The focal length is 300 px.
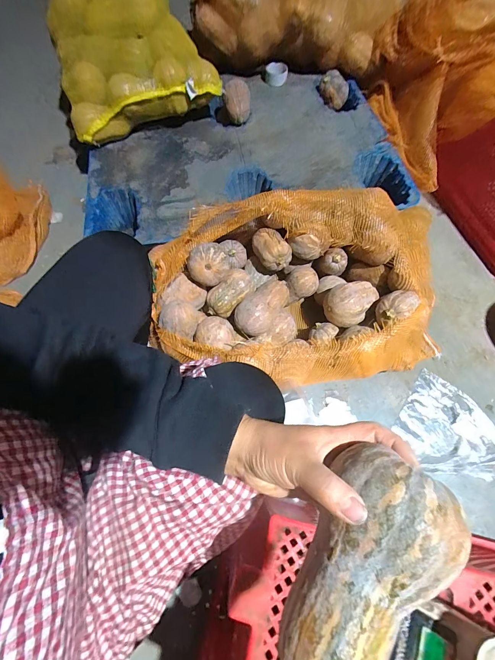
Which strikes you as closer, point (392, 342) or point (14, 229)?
point (392, 342)

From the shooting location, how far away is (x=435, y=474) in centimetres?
67.7

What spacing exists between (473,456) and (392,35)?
119.1 cm

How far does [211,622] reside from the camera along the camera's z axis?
23.32 inches

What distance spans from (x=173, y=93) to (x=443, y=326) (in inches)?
39.26

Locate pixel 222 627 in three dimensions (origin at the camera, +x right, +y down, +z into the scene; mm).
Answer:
(-49, 589, 585)

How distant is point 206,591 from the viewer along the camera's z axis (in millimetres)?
618

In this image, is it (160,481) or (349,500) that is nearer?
(349,500)

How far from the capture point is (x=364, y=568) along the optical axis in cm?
18.2

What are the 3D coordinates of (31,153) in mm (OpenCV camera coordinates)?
(-864, -705, 1181)

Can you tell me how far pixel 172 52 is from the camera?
2.384 feet

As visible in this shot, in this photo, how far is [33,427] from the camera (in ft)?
0.774

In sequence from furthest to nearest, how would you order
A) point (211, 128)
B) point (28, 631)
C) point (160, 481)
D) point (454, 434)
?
point (211, 128)
point (454, 434)
point (160, 481)
point (28, 631)

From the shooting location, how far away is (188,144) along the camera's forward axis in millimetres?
959

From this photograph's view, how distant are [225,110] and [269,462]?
1066 mm

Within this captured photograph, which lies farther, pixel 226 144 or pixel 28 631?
pixel 226 144

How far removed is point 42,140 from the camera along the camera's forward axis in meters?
1.180

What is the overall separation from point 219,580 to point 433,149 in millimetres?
1233

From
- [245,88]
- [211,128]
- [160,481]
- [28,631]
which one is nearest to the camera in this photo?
[28,631]

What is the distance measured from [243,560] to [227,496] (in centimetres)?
48.5

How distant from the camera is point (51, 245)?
3.263 feet

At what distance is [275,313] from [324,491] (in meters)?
0.533

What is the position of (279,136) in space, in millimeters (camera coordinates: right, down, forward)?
(99, -607, 926)
